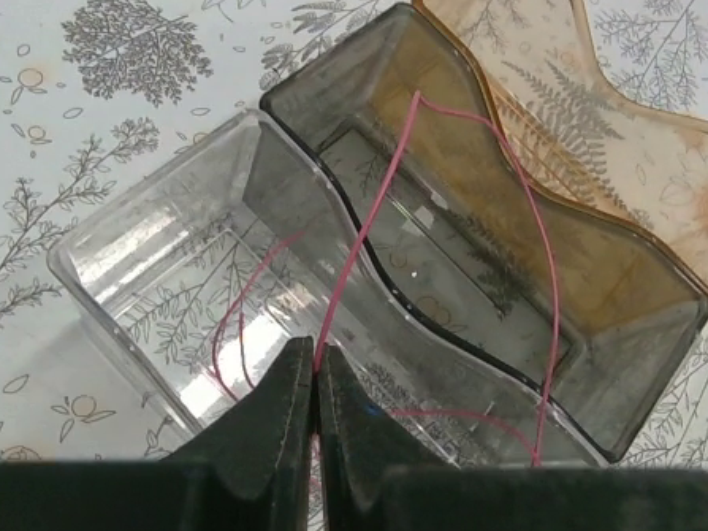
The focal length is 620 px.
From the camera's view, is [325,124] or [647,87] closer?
[325,124]

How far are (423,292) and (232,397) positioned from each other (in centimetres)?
9.3

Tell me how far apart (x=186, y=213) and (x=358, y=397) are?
0.140 metres

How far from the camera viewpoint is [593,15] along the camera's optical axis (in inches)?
14.73

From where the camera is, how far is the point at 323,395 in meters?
0.109

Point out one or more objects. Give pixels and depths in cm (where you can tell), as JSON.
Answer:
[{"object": "clear bin", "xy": [121, 238]}, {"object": "pink wire", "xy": [361, 236]}, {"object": "grey bin", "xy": [303, 108], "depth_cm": 22.9}]

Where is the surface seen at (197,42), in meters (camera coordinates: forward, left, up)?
(0.278, 0.071, 0.100)

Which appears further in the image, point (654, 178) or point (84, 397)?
point (654, 178)

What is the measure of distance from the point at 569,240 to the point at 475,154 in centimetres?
5.2

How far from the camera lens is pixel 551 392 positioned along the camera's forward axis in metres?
0.268

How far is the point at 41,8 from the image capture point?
258 mm

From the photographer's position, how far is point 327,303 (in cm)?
25.0

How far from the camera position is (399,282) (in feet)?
0.869

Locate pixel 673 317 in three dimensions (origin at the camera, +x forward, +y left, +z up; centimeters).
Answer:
(23.5, -11.9, -2.0)

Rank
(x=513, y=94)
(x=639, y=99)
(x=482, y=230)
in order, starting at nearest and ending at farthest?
(x=482, y=230)
(x=513, y=94)
(x=639, y=99)

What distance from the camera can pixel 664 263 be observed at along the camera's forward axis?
0.233 meters

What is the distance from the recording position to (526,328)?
0.277 meters

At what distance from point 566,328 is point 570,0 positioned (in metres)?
0.143
